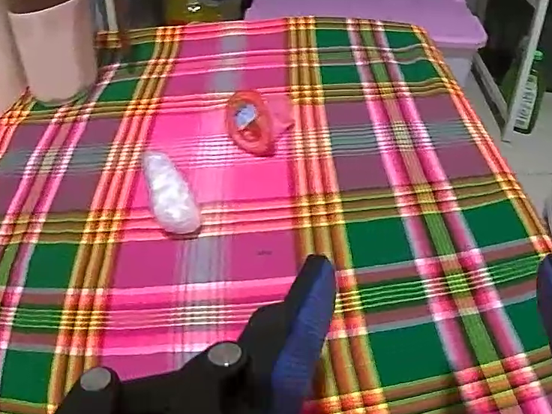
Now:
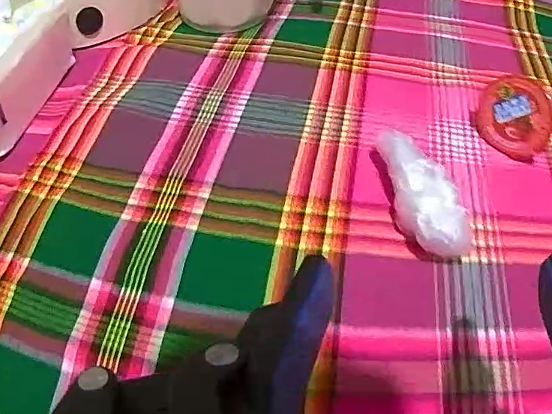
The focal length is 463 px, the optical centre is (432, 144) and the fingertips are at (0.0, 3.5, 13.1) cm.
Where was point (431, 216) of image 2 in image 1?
[163, 207]
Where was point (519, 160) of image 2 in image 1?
[262, 155]
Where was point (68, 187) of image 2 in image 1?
out of view
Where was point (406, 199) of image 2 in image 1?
[152, 198]
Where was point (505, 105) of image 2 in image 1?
[241, 114]
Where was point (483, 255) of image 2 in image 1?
[216, 230]
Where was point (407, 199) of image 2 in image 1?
[152, 198]
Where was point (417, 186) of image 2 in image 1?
[157, 187]
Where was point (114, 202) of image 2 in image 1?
out of view
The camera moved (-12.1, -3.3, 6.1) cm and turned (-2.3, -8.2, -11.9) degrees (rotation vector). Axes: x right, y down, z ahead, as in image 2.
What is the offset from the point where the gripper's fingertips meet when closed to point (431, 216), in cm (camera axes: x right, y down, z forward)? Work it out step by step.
Same point in image 1: (163, 207)
Lens distortion: too large to triangulate
Estimated depth ≈ 18.7 cm
Right of the camera = (x - centre x) · depth / focal length = (431 - 432) · 18.7 / 463 = 0.0 cm
Down from the camera = (y - centre y) · depth / focal length = (216 - 144) · 18.7 / 463 = 2.9 cm
From the fingertips = (right, down, depth) - fingertips = (0.0, 2.9, 18.7) - (0.0, 3.5, 13.1) = (0.0, -0.6, 5.6) cm
Between the fingers? no
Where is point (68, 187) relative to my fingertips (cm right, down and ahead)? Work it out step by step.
Same point in image 1: out of view, so can't triangulate
Estimated depth ≈ 17.0 cm
Right of the camera ≈ -17.5 cm
Down from the camera ≈ 2.1 cm
From the fingertips = (right, down, depth) - fingertips = (-17.5, 2.1, 17.0) - (0.0, 3.5, 13.1) = (-17.5, -1.4, 3.9) cm
Between the fingers? no
